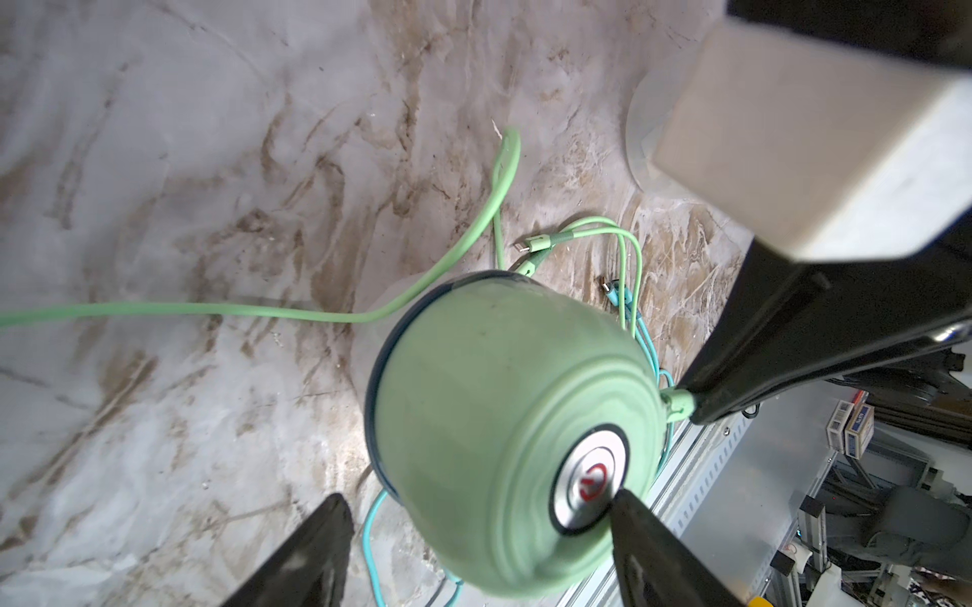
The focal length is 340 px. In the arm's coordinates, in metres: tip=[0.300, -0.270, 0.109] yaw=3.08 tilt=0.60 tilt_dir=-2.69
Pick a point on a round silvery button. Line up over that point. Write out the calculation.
Round silvery button: pixel (585, 474)
Going straight down, the gripper lands at: (480, 508)
Offset right in the image ≈ 0.016 m
Offset up in the image ≈ 0.016 m
Image right, in the arm's axes = (cos(yaw), sin(yaw)) = (cos(3.08), sin(3.08)) = (-0.998, 0.062)
Image up, in the arm's axes = (-sin(yaw), cos(yaw)) = (-0.062, -0.998)
Move = offset right * image right + offset up * image up = 0.016 * (-0.998, 0.062) + 0.016 * (-0.062, -0.998) = (-0.017, -0.015) m
Target = tip + move = (0.300, -0.270) + (-0.017, -0.015) = (0.283, -0.285) m
Length of the move = sqrt((-0.017)^2 + (-0.015)^2) = 0.023 m
Lined up before moving (within 0.02 m)? 0.023 >= 0.02, so no
